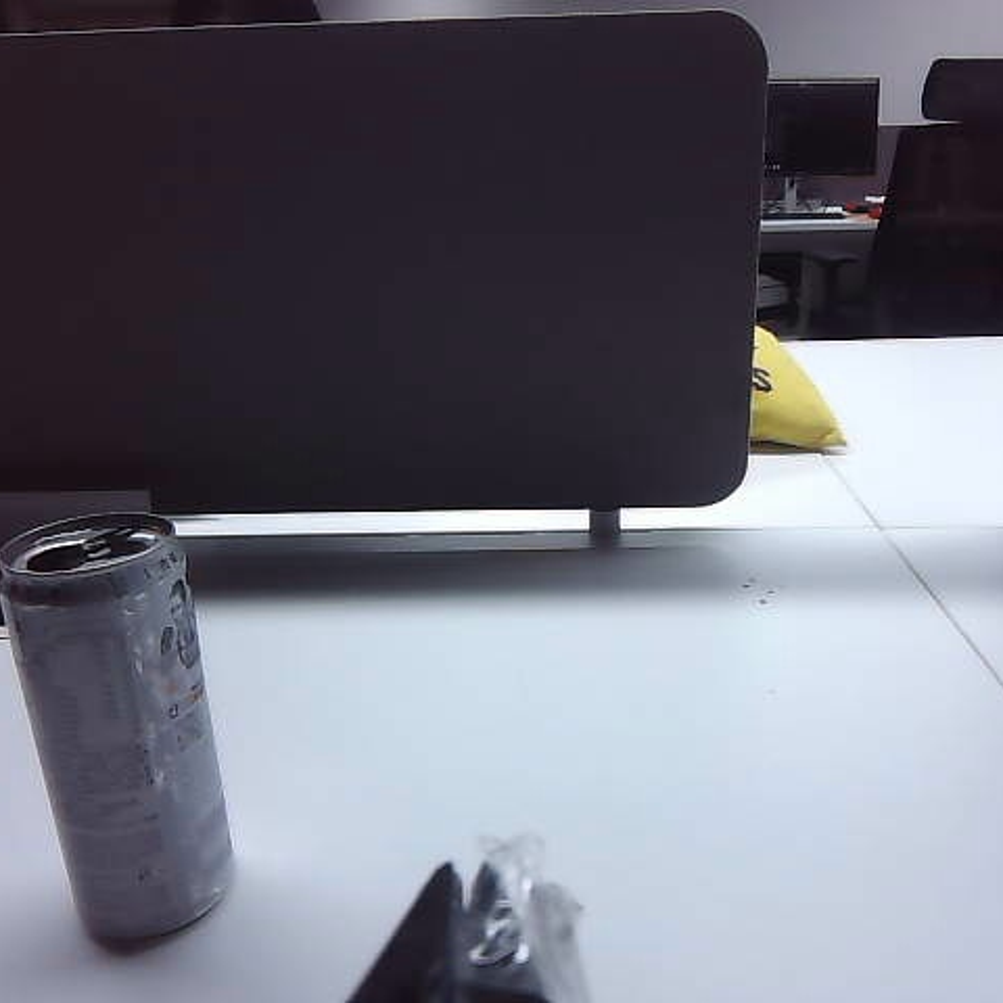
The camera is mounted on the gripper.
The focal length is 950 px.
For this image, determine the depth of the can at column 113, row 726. I'd estimate 30.3 centimeters.
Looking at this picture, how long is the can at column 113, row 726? around 15.1 centimeters
